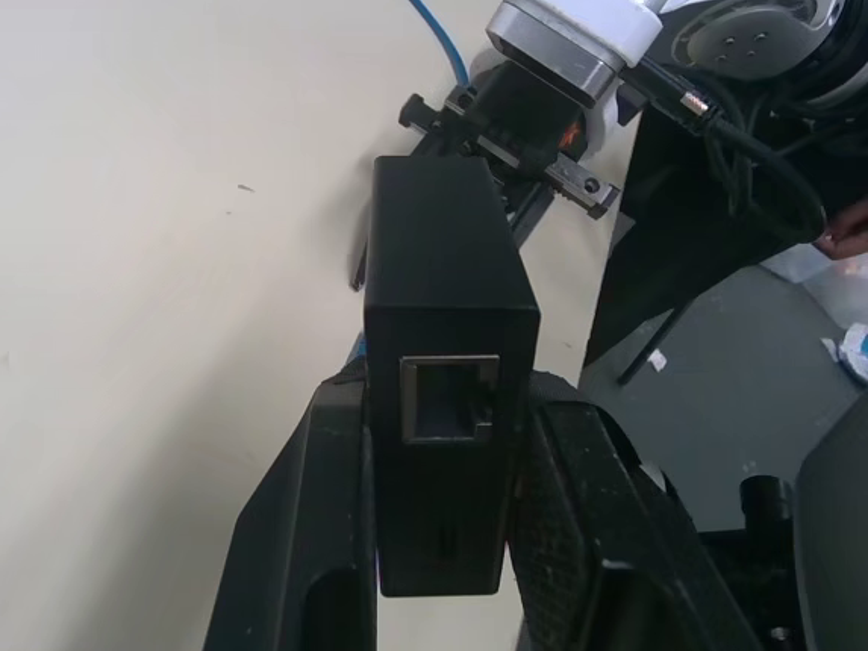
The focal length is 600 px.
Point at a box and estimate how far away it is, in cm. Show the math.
Pixel: (446, 280)
Opposite edges: (366, 377), (530, 373)
Span in the image = √((530 − 366)² + (377 − 373)²) = 164 px
Real span ≈ 2.0 cm
Depth = focal length × real span ÷ span in the image = 600 × 2.0 ÷ 164 = 7.3 cm
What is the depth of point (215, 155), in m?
0.252
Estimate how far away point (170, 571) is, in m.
0.158
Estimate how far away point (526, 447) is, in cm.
7.8
